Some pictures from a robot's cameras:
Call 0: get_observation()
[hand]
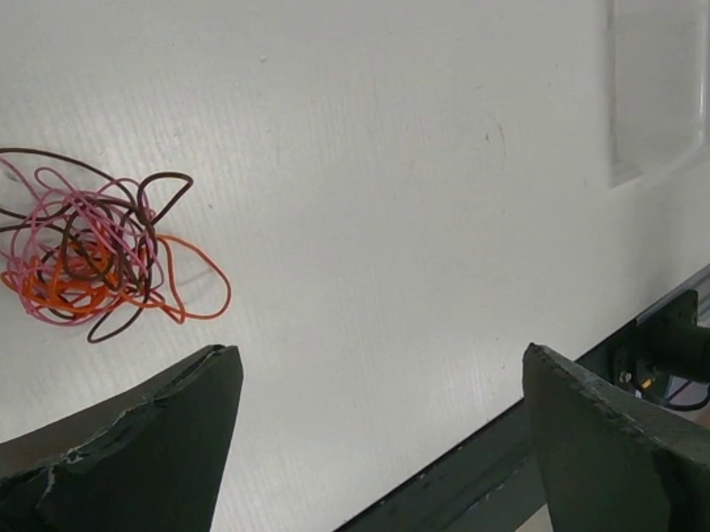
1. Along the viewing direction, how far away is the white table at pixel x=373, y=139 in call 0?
~354 millimetres
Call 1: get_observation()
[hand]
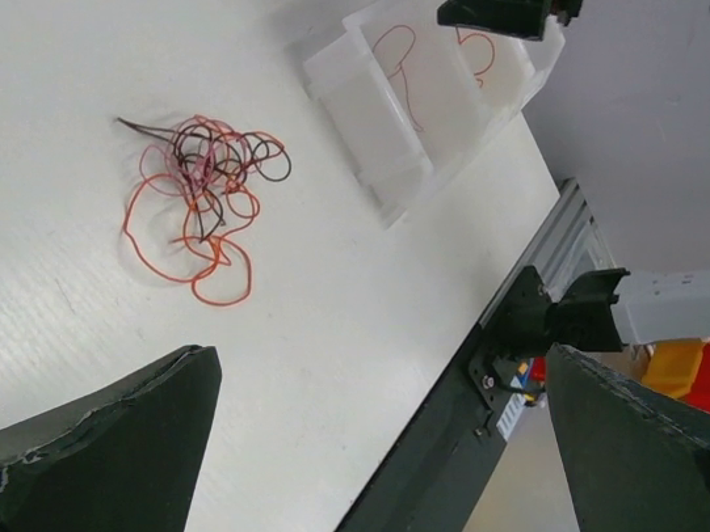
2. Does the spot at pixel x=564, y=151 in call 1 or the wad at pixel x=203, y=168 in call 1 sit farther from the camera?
the spot at pixel x=564, y=151 in call 1
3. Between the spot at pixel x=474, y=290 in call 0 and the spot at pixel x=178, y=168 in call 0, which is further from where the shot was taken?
the spot at pixel x=474, y=290 in call 0
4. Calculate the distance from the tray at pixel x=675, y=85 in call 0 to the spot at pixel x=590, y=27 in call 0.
~85 millimetres
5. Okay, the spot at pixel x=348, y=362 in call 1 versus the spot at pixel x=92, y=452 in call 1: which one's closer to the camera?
the spot at pixel x=92, y=452 in call 1
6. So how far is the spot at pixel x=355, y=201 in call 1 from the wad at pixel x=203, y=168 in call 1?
~151 millimetres
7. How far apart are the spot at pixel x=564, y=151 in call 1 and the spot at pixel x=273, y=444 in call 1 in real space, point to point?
~631 millimetres
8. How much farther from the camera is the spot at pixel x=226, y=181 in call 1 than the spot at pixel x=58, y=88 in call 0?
196 millimetres
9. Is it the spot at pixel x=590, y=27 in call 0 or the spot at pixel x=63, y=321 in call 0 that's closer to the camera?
the spot at pixel x=63, y=321 in call 0
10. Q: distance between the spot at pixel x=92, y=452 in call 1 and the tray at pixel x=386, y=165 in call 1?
~452 millimetres
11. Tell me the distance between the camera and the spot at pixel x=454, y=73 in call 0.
~386 millimetres
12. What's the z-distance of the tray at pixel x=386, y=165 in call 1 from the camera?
~519 millimetres
